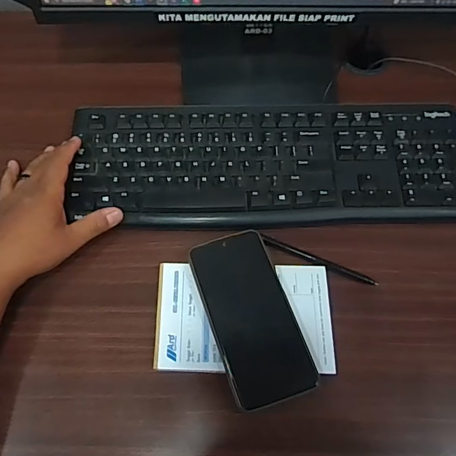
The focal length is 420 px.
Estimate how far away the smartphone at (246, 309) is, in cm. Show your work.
Opposite edges: (222, 237), (281, 401)
Actual size across the view ≈ 16.6 cm
Size in the image = √((281 - 222)² + (401 - 237)²) = 174 px
Distance from the camera = focal length × actual size / size in the image = 420 × 16.6 / 174 = 40.1 cm
